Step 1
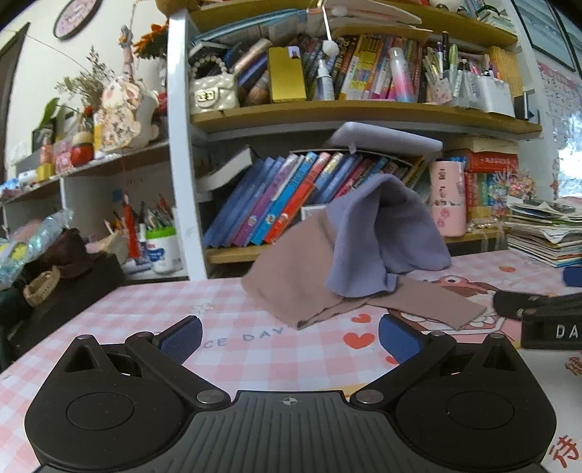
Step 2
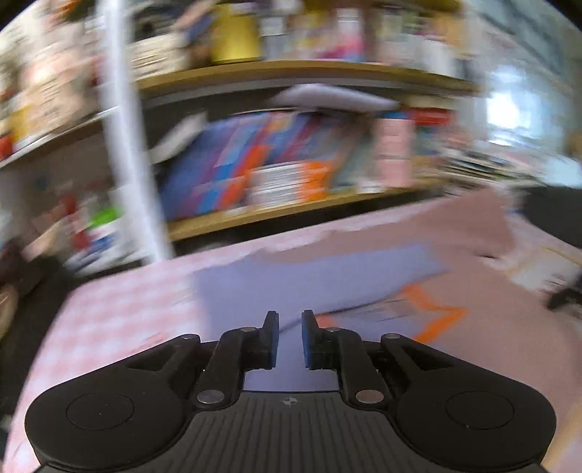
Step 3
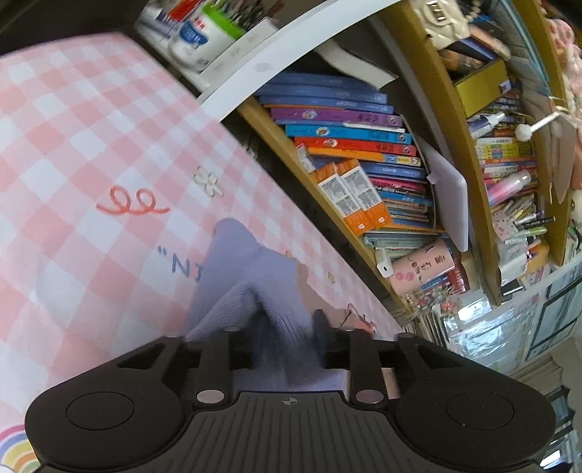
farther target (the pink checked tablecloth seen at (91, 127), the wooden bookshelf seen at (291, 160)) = The wooden bookshelf.
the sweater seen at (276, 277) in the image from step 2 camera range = 36.1 centimeters.
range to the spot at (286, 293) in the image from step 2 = 32.5 centimeters.
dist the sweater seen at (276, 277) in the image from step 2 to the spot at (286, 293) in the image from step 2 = 4.1 centimeters.
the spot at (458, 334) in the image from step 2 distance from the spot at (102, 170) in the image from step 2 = 81.0 centimeters.
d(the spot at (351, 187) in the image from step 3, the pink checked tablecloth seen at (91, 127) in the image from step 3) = 39.9 centimeters.
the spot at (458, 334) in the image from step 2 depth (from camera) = 21.4 centimeters.
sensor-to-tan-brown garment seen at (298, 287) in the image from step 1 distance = 37.2 centimeters.
